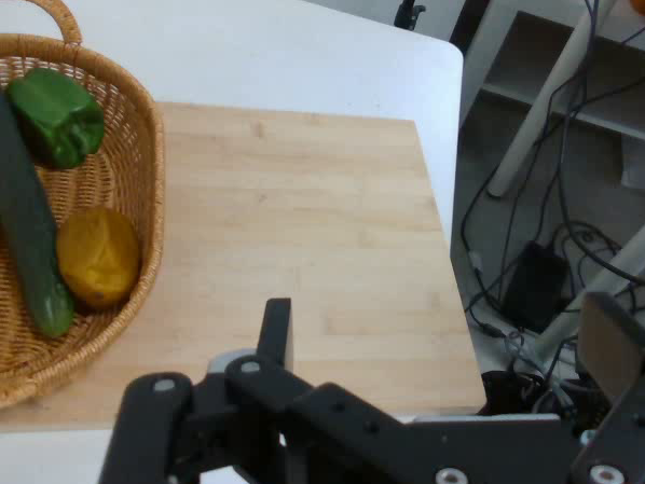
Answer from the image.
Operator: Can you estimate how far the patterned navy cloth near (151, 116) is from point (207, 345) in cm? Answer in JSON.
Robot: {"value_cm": null}
